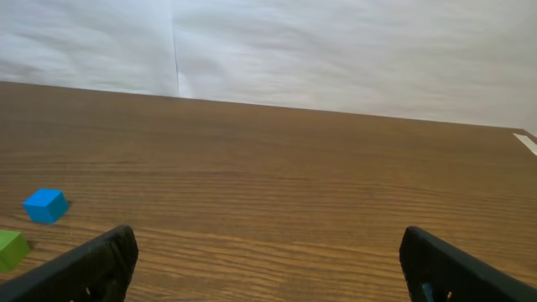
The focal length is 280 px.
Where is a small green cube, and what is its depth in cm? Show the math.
Location: (13, 244)
Opposite edges: (15, 231), (15, 266)
Size in pixels = 266 - 231 = 35 px
Actual size ≈ 3.3 cm
Depth = focal length × actual size / size in pixels = 280 × 3.3 / 35 = 26.4 cm
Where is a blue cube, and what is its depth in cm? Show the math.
Location: (45, 205)
Opposite edges: (36, 193), (57, 219)
Size in pixels = √((57 - 36)² + (219 - 193)²) = 33 px
Actual size ≈ 3.7 cm
Depth = focal length × actual size / size in pixels = 280 × 3.7 / 33 = 31.4 cm
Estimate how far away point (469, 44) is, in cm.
52.6
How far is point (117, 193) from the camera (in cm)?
35.7
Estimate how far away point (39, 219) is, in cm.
30.6
